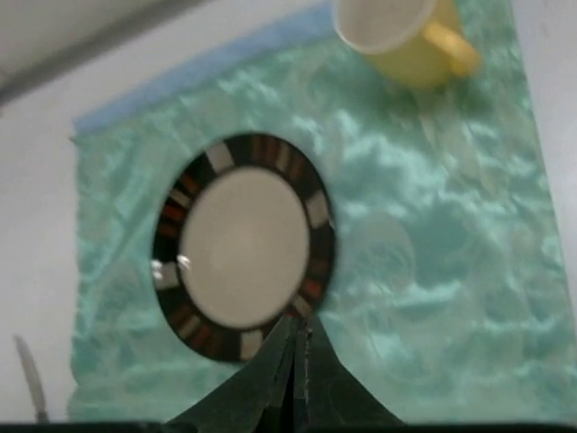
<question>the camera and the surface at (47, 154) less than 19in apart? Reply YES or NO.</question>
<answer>NO.</answer>
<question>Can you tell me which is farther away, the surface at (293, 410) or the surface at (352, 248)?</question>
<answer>The surface at (352, 248).</answer>
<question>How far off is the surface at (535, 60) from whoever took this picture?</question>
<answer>16in.</answer>
